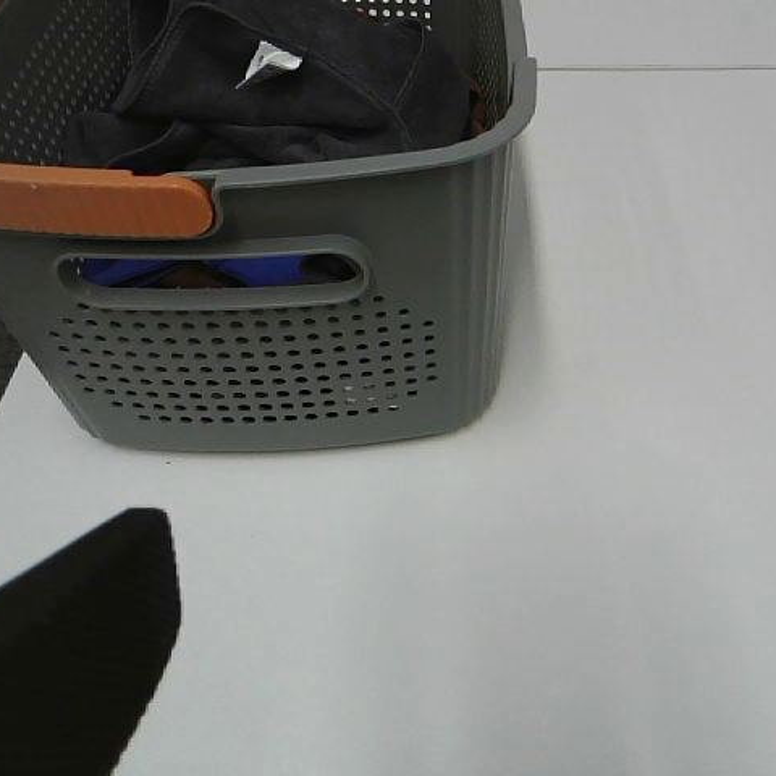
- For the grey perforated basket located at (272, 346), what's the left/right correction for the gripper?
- That's 9.7 centimetres left.
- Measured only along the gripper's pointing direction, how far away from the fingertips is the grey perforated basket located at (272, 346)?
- Approximately 23.9 centimetres.
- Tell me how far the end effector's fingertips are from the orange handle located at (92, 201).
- My estimate: 22.9 centimetres.
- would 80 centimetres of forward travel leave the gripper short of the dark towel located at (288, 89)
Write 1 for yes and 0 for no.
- 0
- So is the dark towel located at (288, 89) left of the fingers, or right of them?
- Left.
